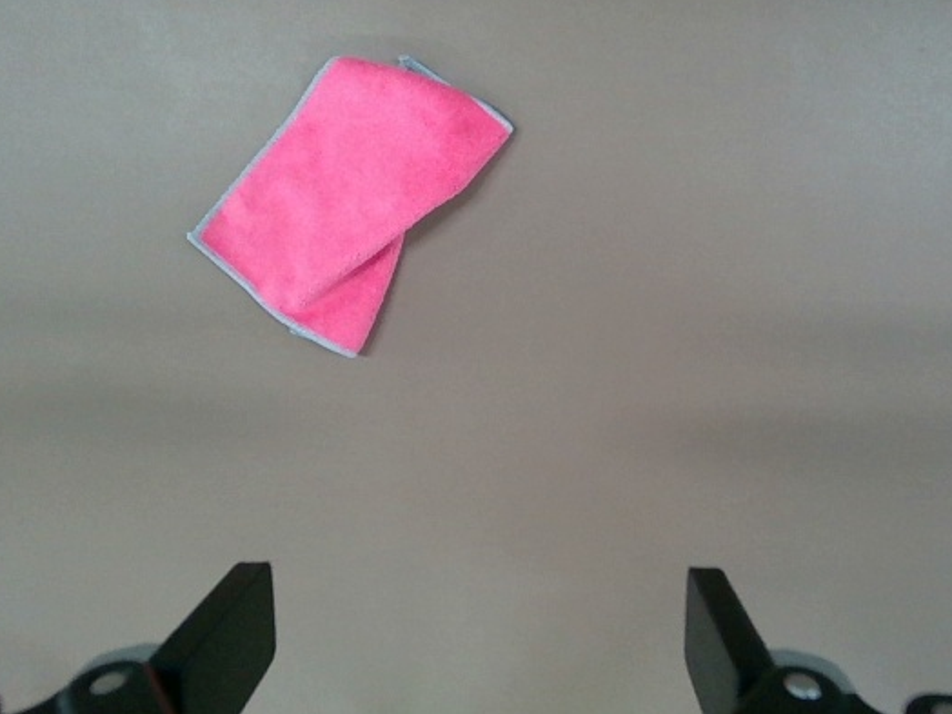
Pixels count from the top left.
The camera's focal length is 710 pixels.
> lateral delta fingertips to the towel located at x=380, y=142
A rough figure will do. Use a full sentence.
The side offset from the fingertips to the towel located at x=380, y=142 works out to 101 millimeters left.
> Robot, how far forward along the tool axis is the towel located at x=380, y=142 from your fingertips? A rough figure will do. Use a full sentence.
To be level with the towel located at x=380, y=142, the gripper must still advance 390 millimeters.
> In the wrist camera, up or down from the end effector centerline, how far is the towel located at x=380, y=142? A rough figure will do. Use a full sentence.
Measured in the wrist cam image, the towel located at x=380, y=142's vertical distance from the end effector's aim line is 155 millimeters up.
